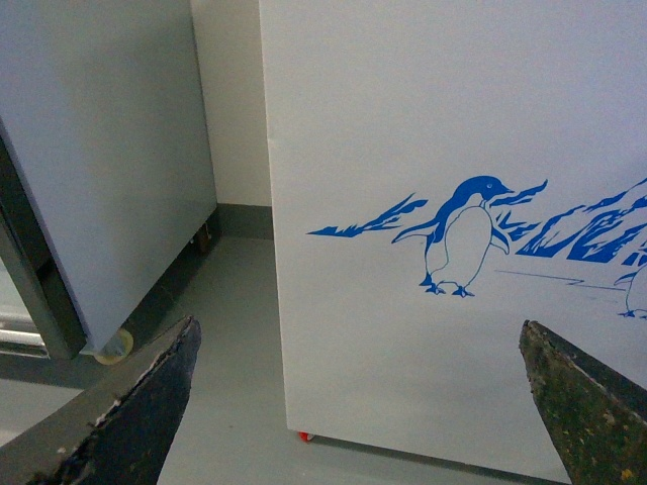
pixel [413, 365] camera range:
47.0 centimeters
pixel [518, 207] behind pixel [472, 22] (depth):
6.4 centimeters
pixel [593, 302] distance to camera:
38.4 centimeters
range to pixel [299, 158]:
36.5 centimeters
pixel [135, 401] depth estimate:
7.1 centimeters
